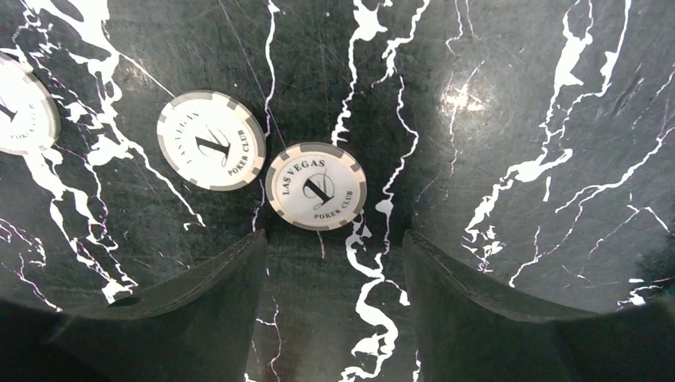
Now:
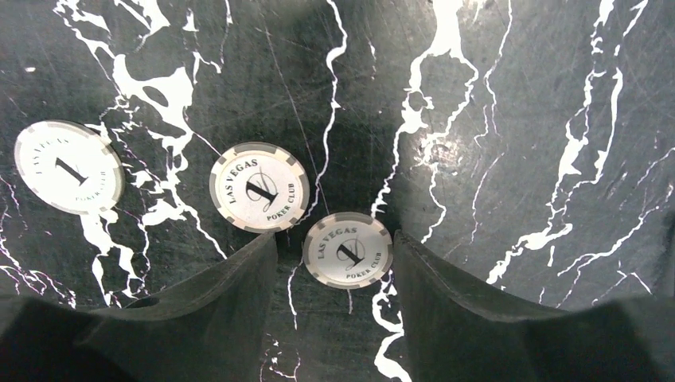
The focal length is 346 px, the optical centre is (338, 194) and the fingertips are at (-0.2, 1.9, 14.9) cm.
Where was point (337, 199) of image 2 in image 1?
[291, 127]
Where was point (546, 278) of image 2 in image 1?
[542, 216]
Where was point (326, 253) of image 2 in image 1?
[291, 188]
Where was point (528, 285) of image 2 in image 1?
[520, 224]
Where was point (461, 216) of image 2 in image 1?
[437, 144]
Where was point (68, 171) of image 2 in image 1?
out of view
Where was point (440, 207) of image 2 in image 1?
[411, 133]
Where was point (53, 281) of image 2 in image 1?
[16, 228]
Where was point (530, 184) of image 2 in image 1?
[519, 100]
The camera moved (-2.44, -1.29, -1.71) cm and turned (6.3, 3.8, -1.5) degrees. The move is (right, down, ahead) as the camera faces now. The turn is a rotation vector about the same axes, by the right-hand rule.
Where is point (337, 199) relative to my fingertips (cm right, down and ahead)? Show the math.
Match in image 1: (291, 127)
Lens distortion: small
With the camera's turn undone = (291, 127) rotated by (-6.3, -3.8, 1.5) degrees = (270, 164)
Shift in x = 270 - 337 = -67 px
Pixels from centre = 270 - 338 = -68 px
Depth = (focal length * move right - pixels from centre * move ahead) / shift = (346 * (-2.44) - (-68) * (-1.71)) / (-67) = (-844.24 - 116.28) / (-67) = -960.52 / (-67) = 14.3 cm
Right of the camera = (x - centre x) * depth / focal length = (337 - 338) * 14.3 / 346 = 0.0 cm
Down from the camera = (y - centre y) * depth / focal length = (199 - 194) * 14.3 / 346 = 0.2 cm
From the fingertips = (right, down, depth) - fingertips = (0.0, 0.2, 14.3) - (-0.2, 1.9, 14.9) = (0.2, -1.7, -0.6) cm
Would the fingertips close on that exact spot? maybe
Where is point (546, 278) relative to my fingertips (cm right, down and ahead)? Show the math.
Match in image 1: (542, 216)
Lens distortion: small
With the camera's turn undone = (542, 216) rotated by (-6.3, -3.8, 1.5) degrees = (514, 258)
Shift in x = 514 - 546 = -32 px
Pixels from centre = 514 - 338 = 176 px
Depth = (focal length * move right - pixels from centre * move ahead) / shift = (346 * (-2.44) - 176 * (-1.71)) / (-32) = (-844.24 - (-300.96)) / (-32) = -543.28 / (-32) = 17.0 cm
Right of the camera ~ 10.4 cm
Down from the camera ~ 4.2 cm
From the fingertips = (right, down, depth) - fingertips = (10.4, 4.2, 17.0) - (-0.2, 1.9, 14.9) = (10.6, 2.3, 2.1) cm
Would the fingertips close on that exact spot? no
